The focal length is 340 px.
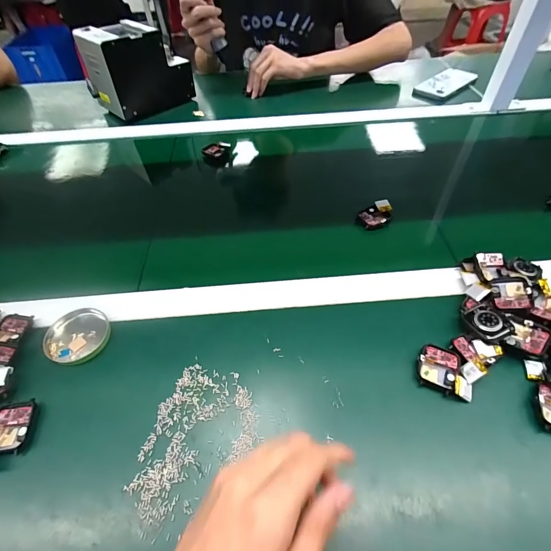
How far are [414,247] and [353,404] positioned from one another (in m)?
0.244

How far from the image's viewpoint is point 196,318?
1.257 feet

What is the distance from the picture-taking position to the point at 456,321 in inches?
14.61

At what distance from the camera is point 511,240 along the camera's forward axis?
0.683m

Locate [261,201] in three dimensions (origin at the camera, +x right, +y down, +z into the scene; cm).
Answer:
(-4.6, -23.8, 109.5)

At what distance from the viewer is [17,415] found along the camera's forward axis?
31.5 centimetres

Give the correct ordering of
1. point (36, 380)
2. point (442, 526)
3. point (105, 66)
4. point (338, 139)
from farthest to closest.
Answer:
point (338, 139) → point (105, 66) → point (36, 380) → point (442, 526)

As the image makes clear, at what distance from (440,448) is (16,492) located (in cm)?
36.3

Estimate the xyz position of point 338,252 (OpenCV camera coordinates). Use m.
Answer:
(0.090, -0.032, 0.480)

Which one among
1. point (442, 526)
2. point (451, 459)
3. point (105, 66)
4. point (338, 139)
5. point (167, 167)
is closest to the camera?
point (442, 526)

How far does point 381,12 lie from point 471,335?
2.610ft

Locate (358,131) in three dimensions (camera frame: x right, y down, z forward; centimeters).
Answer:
(27.0, -47.1, 110.4)

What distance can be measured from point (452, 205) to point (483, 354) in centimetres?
61.4

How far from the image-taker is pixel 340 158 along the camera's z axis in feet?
3.755

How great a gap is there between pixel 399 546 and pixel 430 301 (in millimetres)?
238

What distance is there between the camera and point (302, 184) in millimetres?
1145

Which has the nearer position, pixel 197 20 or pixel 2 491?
pixel 2 491

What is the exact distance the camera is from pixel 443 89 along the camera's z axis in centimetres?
74.6

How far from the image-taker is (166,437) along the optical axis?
1.007 feet

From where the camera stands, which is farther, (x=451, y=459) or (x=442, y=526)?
(x=451, y=459)

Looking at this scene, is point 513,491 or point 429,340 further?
point 429,340

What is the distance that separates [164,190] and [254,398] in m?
0.671

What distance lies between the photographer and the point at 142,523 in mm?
268
